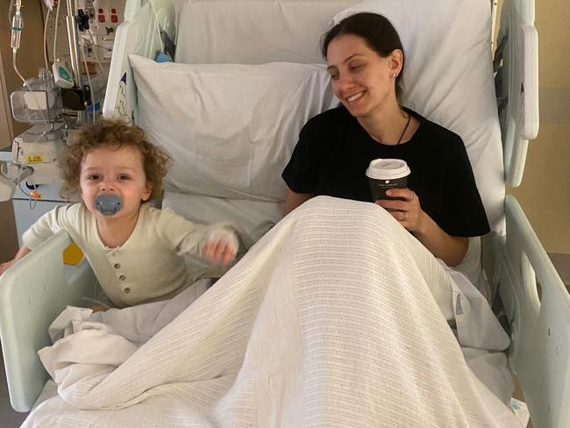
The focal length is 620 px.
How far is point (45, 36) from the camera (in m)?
2.217
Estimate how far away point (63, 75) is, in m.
1.949
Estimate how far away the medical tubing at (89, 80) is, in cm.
204.5
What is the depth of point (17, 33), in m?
1.881
